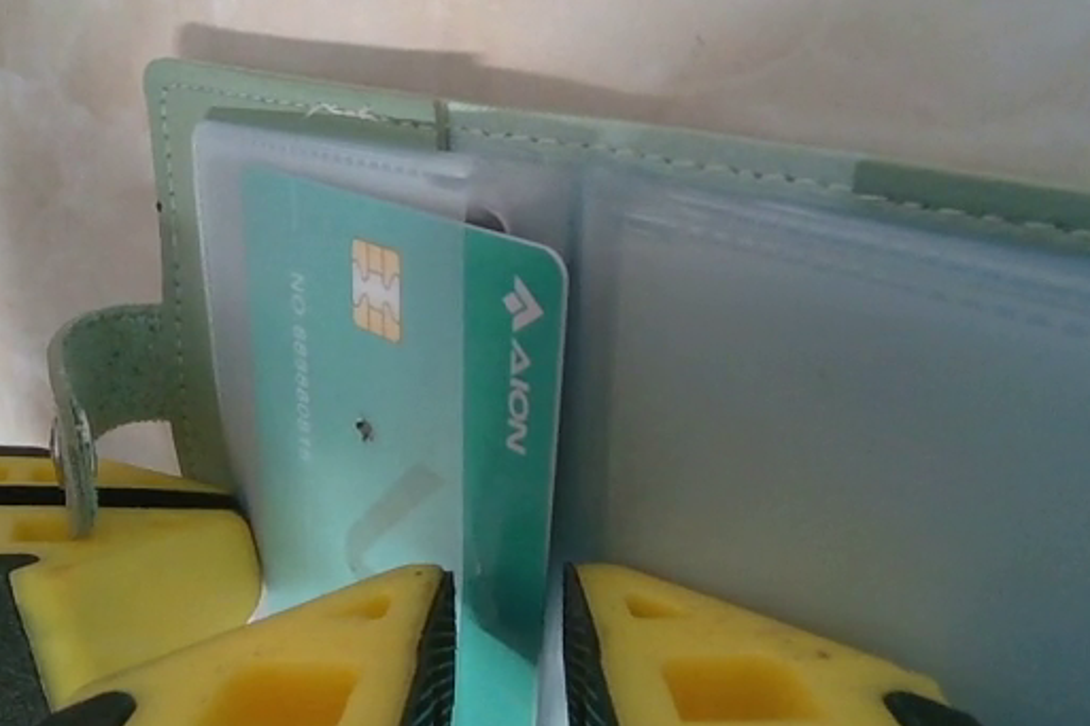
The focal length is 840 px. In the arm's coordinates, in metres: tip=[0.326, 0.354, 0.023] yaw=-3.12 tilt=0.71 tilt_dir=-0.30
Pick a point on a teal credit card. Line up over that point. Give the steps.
Teal credit card: at (400, 387)
Spot straight below the gripper: (526, 594)
Error right in the picture ≈ -0.020 m
Error up in the picture ≈ 0.020 m
Picture right, in the arm's axes = (cos(yaw), sin(yaw)) = (cos(-3.12), sin(-3.12)) = (-1.000, -0.022)
Picture up, in the arm's axes = (-sin(yaw), cos(yaw)) = (0.022, -1.000)
Move = error right × picture right + error up × picture up = -0.020 × (-1.000, -0.022) + 0.020 × (0.022, -1.000) = (0.020, -0.020) m
Goal = tip + move = (0.326, 0.354) + (0.020, -0.020) = (0.346, 0.334) m
Distance to move = √(0.020² + (-0.020)²) = 0.028 m
Lined up before moving (within 0.02 m)? 0.028 ≥ 0.02, so no
